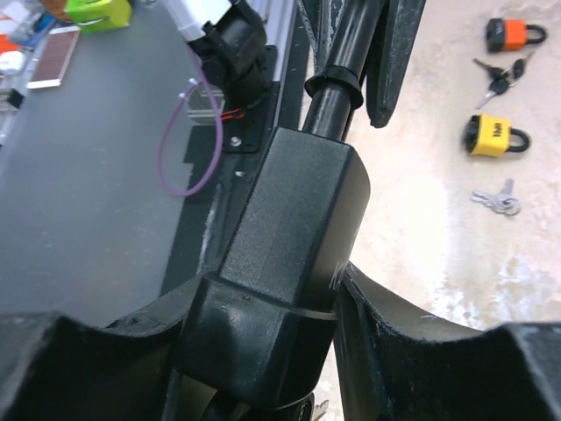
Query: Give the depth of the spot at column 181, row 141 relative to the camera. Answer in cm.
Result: Around 53.0 cm
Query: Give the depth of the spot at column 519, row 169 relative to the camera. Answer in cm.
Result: Around 40.7 cm
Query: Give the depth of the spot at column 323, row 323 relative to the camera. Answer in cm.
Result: Around 7.2 cm
